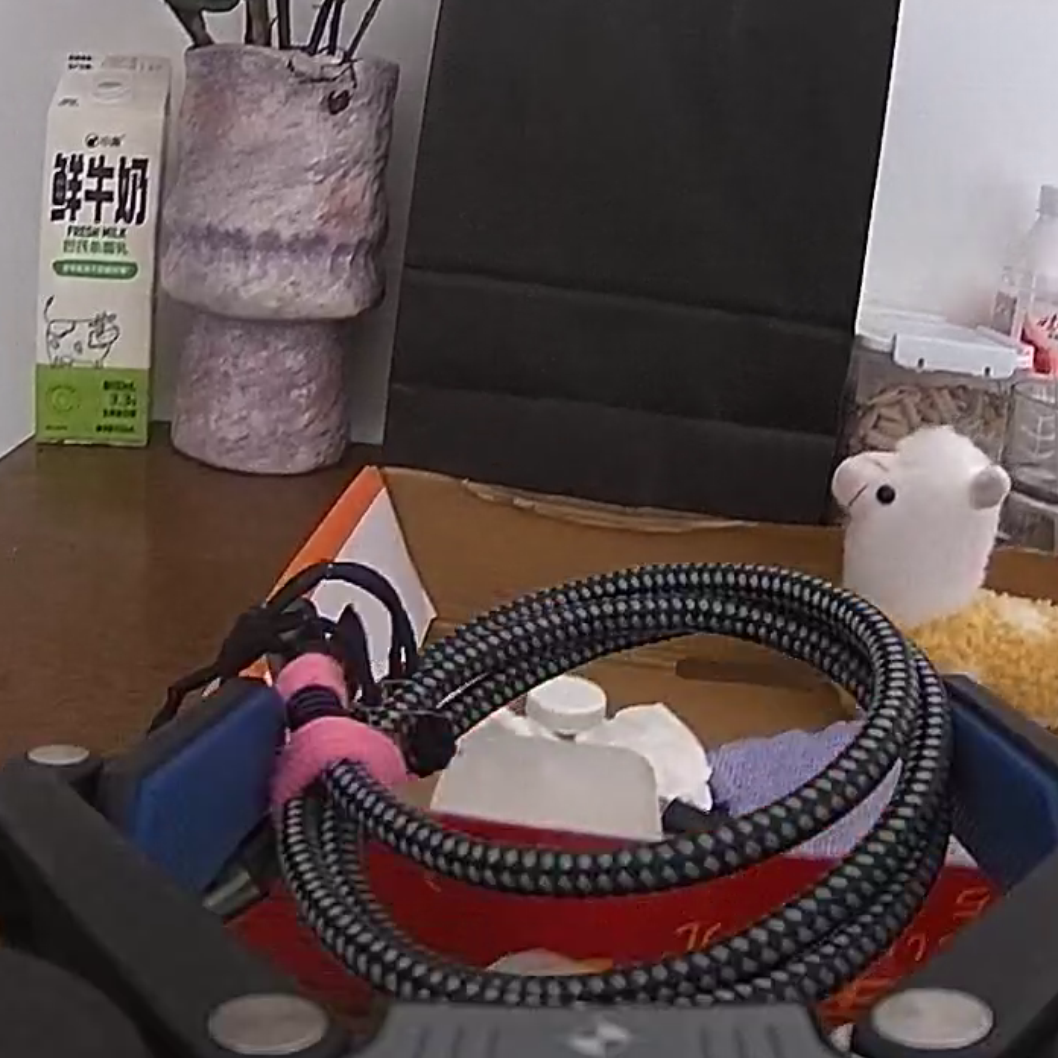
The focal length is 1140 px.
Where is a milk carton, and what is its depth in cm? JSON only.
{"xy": [110, 98], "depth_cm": 59.9}
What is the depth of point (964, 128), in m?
0.718
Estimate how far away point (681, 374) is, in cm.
63.1
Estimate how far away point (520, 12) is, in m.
0.591
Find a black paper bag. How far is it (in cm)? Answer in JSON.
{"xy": [642, 201], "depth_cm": 61.1}
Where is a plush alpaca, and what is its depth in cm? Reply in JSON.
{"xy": [920, 509], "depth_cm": 40.1}
